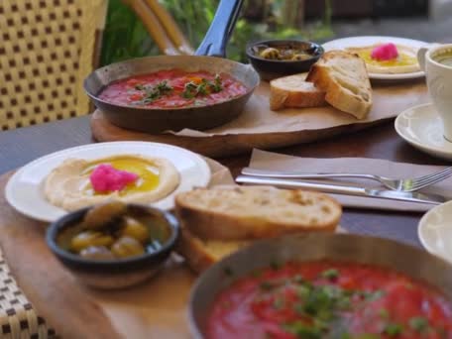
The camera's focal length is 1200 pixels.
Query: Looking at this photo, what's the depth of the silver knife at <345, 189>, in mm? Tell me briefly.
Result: Estimated at 1127 mm.
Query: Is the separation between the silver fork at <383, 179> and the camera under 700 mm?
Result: no
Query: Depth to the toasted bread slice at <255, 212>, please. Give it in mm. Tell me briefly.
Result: That's 992 mm.
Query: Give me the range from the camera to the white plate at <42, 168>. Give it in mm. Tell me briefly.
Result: It's roughly 1123 mm from the lens.
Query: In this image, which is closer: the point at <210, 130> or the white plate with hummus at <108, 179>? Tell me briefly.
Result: Should be the white plate with hummus at <108, 179>.
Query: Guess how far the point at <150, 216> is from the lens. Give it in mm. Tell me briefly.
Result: Roughly 995 mm.
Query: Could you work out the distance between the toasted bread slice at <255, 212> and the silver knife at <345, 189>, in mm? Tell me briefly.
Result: I'd say 158 mm.
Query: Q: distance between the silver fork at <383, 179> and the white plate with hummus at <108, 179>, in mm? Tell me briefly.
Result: My estimate is 262 mm.
